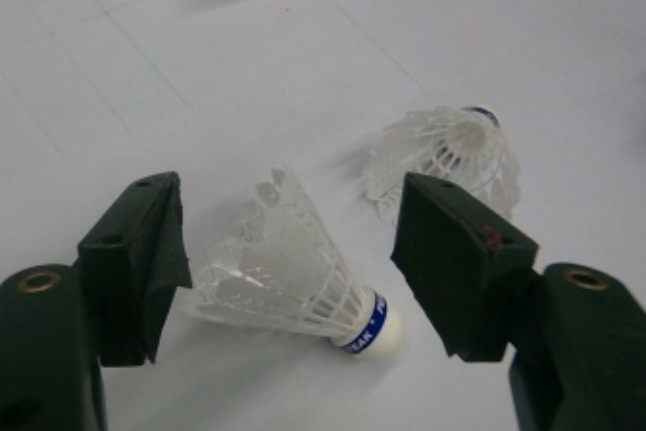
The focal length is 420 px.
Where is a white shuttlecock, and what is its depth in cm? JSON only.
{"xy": [447, 143], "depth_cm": 21.5}
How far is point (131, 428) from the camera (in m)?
0.14
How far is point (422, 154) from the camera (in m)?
0.21
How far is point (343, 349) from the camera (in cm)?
17.1
